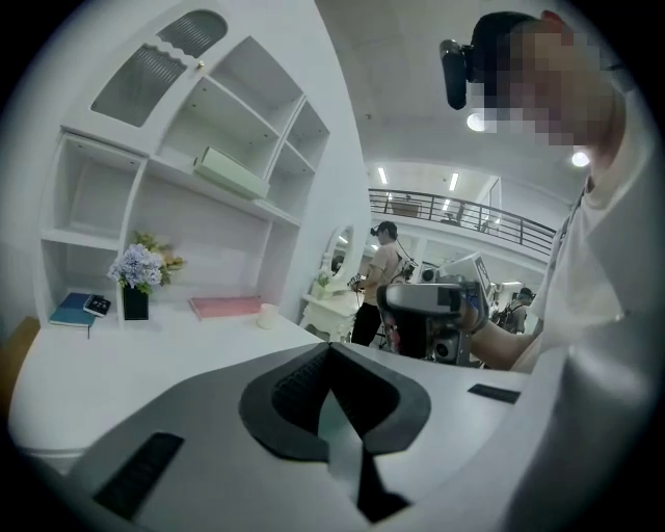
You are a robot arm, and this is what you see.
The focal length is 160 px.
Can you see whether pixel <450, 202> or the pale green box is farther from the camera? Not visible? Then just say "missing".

Pixel <450, 202>

